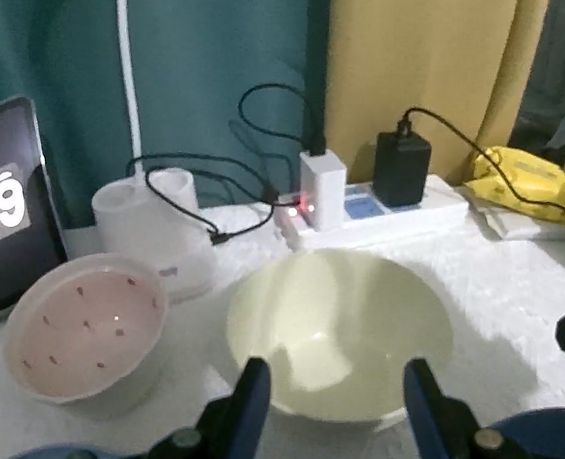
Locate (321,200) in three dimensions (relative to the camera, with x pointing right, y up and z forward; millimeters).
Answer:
(32, 24, 302)

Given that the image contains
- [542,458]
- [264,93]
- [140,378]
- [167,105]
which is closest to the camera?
[542,458]

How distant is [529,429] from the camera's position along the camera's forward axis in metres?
0.11

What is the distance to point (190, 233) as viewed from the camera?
0.32 m

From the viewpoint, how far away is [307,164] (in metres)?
0.30

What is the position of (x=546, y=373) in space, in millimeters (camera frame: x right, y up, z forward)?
(194, -103, 208)

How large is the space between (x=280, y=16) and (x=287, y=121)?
0.11 meters

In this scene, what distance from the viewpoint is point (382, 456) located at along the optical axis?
179 mm

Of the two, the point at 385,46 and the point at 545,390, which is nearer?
the point at 545,390

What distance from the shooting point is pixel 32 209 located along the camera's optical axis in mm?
272

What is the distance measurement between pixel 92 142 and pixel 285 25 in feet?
0.69

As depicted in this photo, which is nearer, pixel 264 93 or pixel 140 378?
pixel 140 378

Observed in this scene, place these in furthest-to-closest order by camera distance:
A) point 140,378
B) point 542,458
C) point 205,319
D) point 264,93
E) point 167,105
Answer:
point 264,93 > point 167,105 > point 205,319 > point 140,378 > point 542,458

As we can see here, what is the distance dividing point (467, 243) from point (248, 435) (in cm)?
32.3

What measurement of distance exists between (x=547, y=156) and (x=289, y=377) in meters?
0.46

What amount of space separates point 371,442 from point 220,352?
4.69 inches

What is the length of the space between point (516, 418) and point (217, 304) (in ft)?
0.74

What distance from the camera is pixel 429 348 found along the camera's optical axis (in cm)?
18.4

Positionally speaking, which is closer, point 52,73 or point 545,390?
point 545,390

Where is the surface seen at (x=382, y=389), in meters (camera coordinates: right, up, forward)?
(0.063, -0.103, 0.217)

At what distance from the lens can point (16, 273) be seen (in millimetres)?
264

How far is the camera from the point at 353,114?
342 mm

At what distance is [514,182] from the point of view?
1.078 feet
